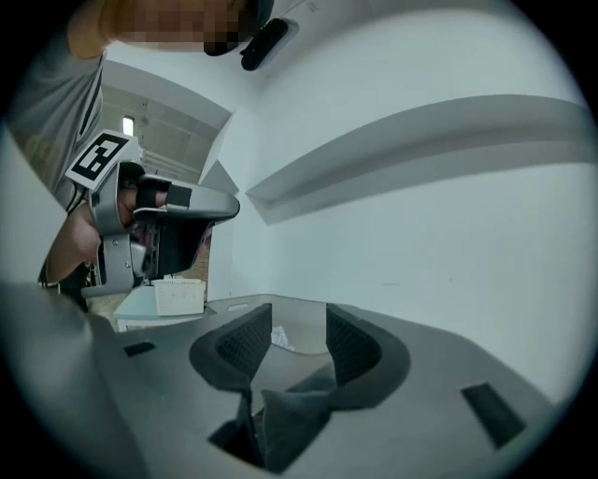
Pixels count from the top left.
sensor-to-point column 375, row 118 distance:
299 mm
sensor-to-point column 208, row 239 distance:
1477 mm
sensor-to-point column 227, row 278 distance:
607 mm
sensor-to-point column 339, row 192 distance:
528 mm
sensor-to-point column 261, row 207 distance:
769 mm
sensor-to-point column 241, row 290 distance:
608 mm
